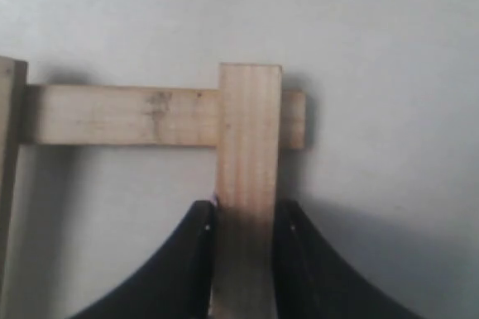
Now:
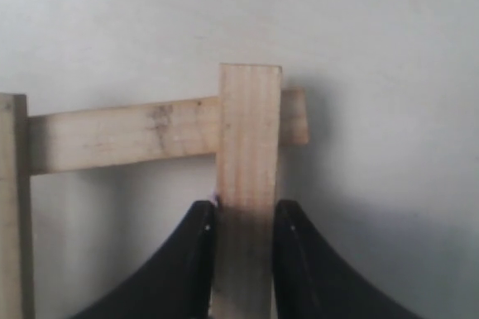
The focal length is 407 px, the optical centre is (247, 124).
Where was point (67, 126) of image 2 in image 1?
moved
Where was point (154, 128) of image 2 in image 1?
moved
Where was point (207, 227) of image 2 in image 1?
on the gripper
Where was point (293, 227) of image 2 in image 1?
on the gripper
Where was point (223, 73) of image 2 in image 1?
moved
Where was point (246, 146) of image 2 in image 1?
moved
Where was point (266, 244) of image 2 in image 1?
on the gripper
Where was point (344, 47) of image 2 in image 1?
out of view
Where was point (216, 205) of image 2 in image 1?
on the gripper
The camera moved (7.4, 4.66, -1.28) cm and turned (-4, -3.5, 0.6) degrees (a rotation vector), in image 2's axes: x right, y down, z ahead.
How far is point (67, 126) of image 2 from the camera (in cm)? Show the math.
Same point in image 1: it moved, so can't triangulate
Estimated depth ≈ 11.0 cm
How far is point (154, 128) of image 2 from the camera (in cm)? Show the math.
Same point in image 1: it moved, so can't triangulate
Estimated depth ≈ 11.0 cm
